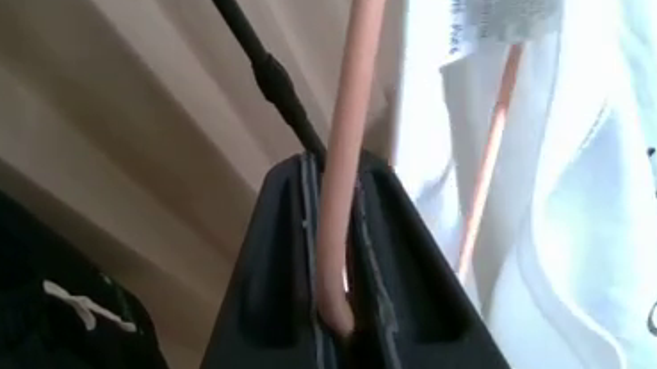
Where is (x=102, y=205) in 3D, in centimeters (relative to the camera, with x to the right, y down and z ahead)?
(-31.8, 3.0, 78.8)

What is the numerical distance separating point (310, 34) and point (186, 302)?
1.743 ft

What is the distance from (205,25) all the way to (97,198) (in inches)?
11.77

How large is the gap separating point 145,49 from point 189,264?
0.38m

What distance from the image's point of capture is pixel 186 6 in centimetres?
80.8

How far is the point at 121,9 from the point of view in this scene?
72.1 centimetres

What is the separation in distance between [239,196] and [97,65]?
1.278 feet

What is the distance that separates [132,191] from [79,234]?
0.333ft

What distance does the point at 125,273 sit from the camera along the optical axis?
853mm

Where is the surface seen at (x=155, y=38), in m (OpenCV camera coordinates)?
(-0.238, -0.201, 0.781)

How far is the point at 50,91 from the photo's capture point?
2.207ft

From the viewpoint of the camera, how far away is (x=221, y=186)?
98.2cm

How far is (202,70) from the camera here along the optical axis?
871 millimetres

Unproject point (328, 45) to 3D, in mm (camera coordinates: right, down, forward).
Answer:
(-2, -267, 1116)

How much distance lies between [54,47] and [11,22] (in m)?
0.06

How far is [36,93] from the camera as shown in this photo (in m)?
0.66

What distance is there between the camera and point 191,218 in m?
0.95

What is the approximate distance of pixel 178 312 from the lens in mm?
974
